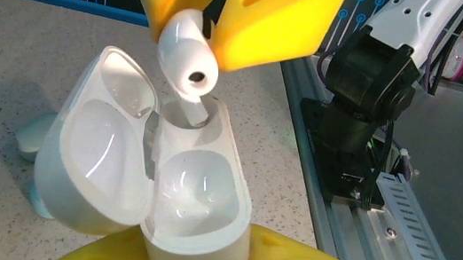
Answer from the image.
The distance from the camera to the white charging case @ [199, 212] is 66 mm.
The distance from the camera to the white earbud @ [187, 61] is 76 mm.
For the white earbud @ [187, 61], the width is 12 mm.
